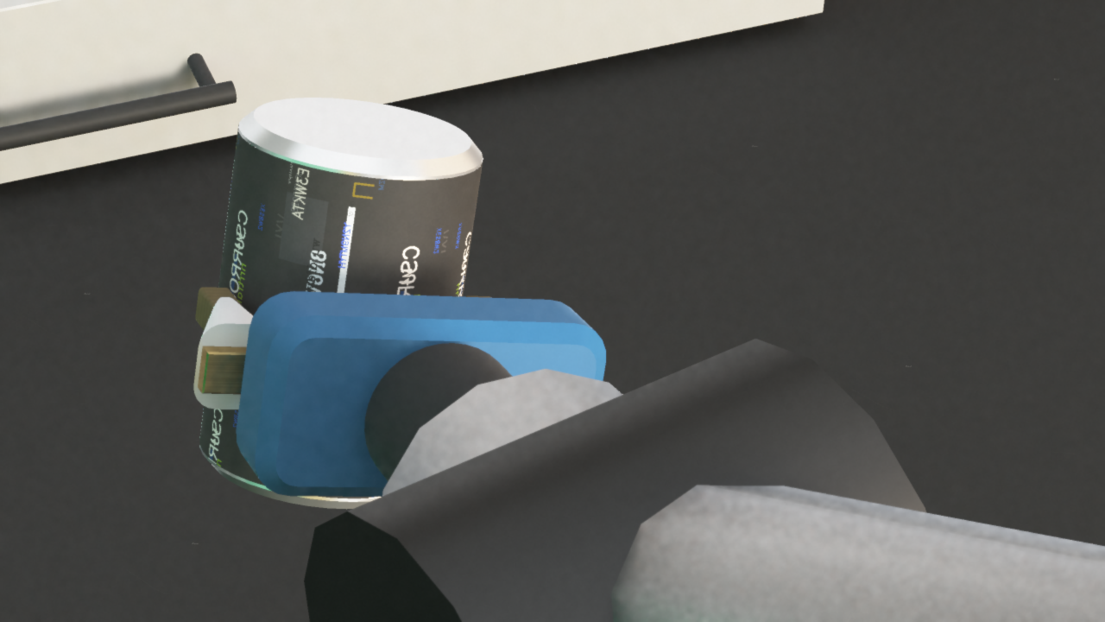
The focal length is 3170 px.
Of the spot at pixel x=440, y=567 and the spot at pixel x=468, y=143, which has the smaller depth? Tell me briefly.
Closer: the spot at pixel x=440, y=567
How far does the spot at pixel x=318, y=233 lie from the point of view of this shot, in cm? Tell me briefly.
92.4 centimetres or so.
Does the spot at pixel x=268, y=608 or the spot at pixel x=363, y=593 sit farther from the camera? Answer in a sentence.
The spot at pixel x=268, y=608 is further away.
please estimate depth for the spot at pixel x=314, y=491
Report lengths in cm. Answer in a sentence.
It's 87.9 centimetres away.
